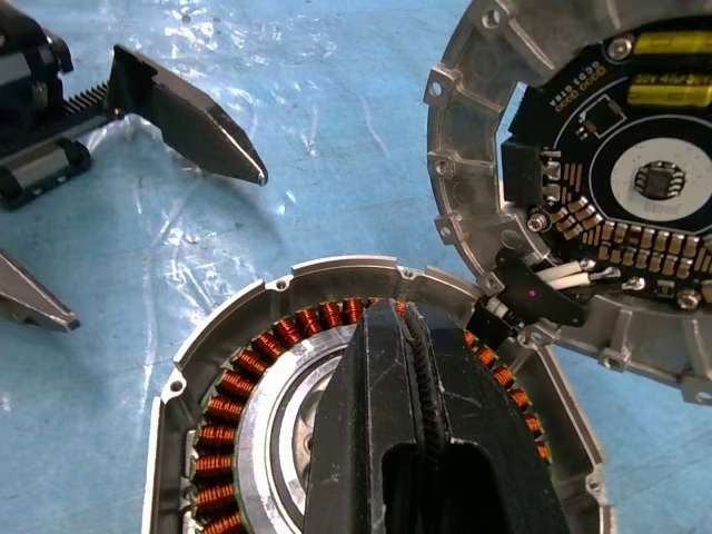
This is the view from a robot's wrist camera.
Question: Depth check: is pixel (344,187) in front of pixel (225,273) from the camera's point of view? Answer in JSON.
Answer: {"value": false}

Question: How much distance separates the camera from pixel (142,388), in mm? Answer in JSON.
Answer: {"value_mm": 128}

Question: distance from camera to pixel (258,488), in mm? Answer in JSON.
Answer: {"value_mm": 94}

Question: How far does the camera sit from pixel (36,443), in mm? Answer in JSON.
Answer: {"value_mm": 115}

Question: How far into the scene is pixel (705,444), counting from the camera, in mm? Answer in JSON.
Answer: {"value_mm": 139}

Question: Along the viewing direction, how far away is pixel (270,55), in mm? Answer in JSON.
Answer: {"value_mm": 261}

Question: What is the direct line distance between pixel (36,443) and pixel (705,444), in mm? Answer in JSON.
Answer: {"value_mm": 199}

